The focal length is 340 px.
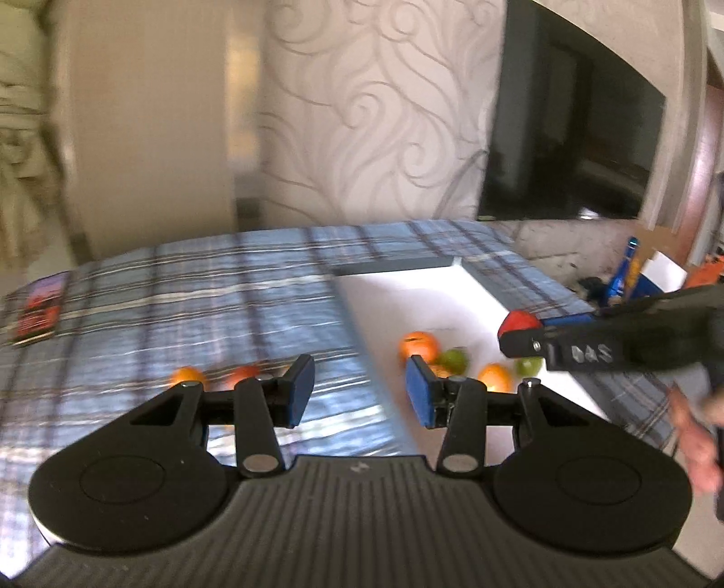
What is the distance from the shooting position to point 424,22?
513mm

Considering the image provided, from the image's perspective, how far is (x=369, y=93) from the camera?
0.569 m

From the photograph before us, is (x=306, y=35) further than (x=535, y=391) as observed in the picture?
Yes

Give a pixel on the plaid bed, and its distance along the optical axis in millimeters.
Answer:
(181, 290), 387 millimeters

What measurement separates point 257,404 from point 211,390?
21.9 centimetres

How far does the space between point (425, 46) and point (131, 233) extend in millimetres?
658

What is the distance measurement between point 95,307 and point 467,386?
0.447m

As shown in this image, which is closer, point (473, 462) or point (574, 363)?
point (473, 462)

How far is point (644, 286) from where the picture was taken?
101.2cm

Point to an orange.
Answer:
[188,376]

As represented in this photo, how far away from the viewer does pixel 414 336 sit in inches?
11.72

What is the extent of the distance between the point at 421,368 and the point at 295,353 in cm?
21.5

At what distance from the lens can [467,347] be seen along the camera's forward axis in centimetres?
33.4

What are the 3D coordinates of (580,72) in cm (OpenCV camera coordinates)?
(54.3, -52.4, 58.0)

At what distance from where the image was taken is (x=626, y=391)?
0.271 meters

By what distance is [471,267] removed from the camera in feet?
1.341

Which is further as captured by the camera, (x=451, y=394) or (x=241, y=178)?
(x=241, y=178)

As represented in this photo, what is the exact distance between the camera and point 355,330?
29.6 centimetres

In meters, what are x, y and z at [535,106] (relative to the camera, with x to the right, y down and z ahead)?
(0.384, -0.391, 0.598)
